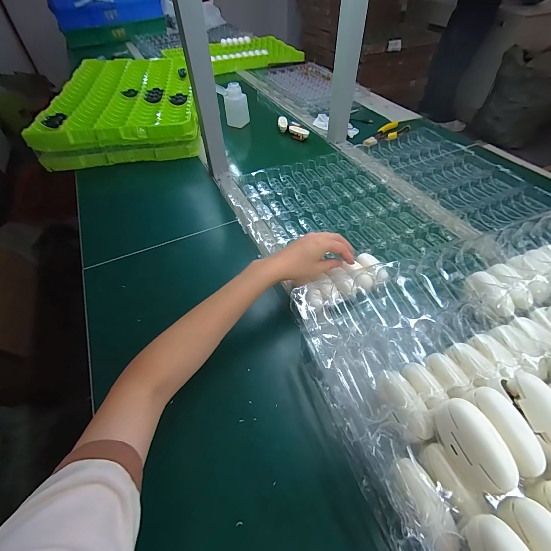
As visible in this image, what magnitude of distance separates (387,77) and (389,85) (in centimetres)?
7.7

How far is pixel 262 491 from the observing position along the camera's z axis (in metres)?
0.306

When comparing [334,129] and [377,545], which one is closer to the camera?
[377,545]

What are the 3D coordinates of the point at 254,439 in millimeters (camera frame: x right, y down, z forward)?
(-24, 190, 336)

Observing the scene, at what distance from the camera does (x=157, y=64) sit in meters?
1.054

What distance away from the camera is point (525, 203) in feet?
1.949

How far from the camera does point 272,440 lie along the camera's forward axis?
1.104 ft

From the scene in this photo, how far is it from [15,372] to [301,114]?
1.160 metres

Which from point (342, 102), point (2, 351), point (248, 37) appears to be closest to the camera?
point (342, 102)

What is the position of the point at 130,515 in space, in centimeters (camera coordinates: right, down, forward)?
(-10.2, 16.9, 20.5)

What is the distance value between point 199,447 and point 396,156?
741mm

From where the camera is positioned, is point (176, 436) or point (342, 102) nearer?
point (176, 436)

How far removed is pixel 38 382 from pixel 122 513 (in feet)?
3.080

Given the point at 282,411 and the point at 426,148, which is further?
the point at 426,148

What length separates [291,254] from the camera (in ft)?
1.274

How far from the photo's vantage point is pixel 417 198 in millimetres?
618

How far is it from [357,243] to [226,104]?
2.044 feet

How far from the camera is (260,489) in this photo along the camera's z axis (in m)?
0.307

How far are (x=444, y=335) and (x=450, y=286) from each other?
7.7 cm

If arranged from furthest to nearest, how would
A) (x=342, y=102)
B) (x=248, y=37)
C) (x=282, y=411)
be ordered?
(x=248, y=37) > (x=342, y=102) > (x=282, y=411)

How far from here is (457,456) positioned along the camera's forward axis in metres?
0.247

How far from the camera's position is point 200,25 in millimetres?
503

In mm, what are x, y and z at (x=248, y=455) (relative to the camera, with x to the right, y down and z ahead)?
(-30, 201, 326)
